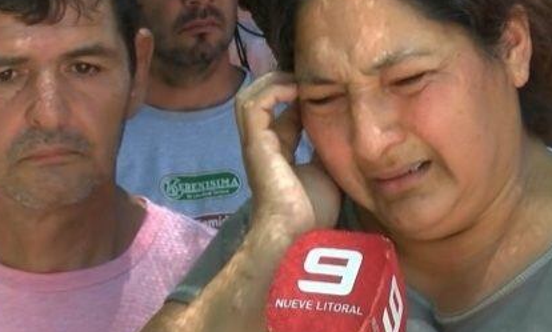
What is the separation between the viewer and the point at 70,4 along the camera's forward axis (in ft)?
9.27

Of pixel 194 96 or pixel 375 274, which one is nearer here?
pixel 375 274

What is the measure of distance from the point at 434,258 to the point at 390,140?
20cm

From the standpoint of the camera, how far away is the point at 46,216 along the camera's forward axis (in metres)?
2.77

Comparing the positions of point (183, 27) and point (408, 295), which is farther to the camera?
point (183, 27)

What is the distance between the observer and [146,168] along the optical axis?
356cm

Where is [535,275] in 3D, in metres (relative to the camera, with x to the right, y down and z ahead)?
(0.33, 0.14, 2.11)

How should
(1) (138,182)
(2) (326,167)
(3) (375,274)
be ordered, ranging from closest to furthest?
1. (3) (375,274)
2. (2) (326,167)
3. (1) (138,182)

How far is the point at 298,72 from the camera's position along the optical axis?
2311 mm

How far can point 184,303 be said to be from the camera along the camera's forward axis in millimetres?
2310

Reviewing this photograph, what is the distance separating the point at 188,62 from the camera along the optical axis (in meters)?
3.75

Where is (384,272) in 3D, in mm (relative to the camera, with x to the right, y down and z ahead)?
(128, 126, 1934)

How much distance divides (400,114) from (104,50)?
0.81 meters

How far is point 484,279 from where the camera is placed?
85.9 inches

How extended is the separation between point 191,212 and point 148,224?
59 cm

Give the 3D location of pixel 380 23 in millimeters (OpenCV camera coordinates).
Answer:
(140, -191, 2192)

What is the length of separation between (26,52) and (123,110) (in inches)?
7.7

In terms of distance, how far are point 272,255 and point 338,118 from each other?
21 cm

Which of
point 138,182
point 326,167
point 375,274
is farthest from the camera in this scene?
point 138,182

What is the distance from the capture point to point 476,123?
2.19m

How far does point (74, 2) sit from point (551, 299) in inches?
44.1

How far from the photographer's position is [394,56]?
216 cm
